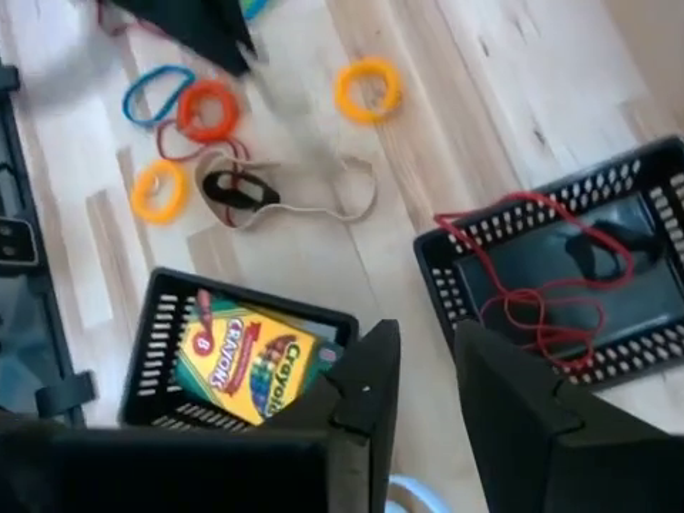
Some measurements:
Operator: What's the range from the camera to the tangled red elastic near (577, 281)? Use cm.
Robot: 28.0 centimeters
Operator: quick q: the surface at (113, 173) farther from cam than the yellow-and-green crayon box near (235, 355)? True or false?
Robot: True
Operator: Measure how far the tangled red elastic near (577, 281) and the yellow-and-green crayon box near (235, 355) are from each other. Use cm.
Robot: 23.2 centimeters
